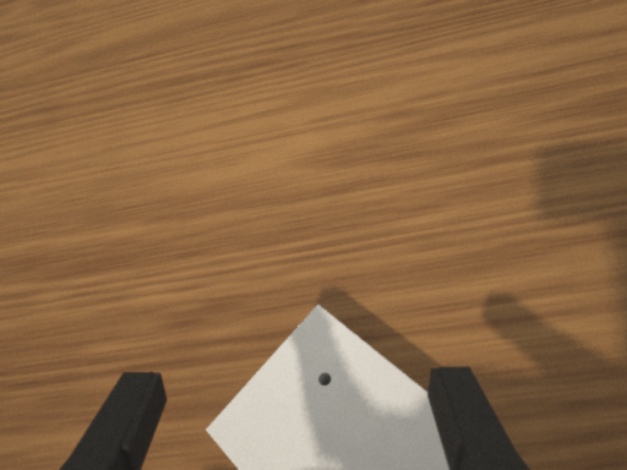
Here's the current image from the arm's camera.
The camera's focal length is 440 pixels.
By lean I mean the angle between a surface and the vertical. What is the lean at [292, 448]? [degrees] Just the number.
90

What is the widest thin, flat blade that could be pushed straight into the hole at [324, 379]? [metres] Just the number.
0.005

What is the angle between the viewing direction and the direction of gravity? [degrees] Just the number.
33

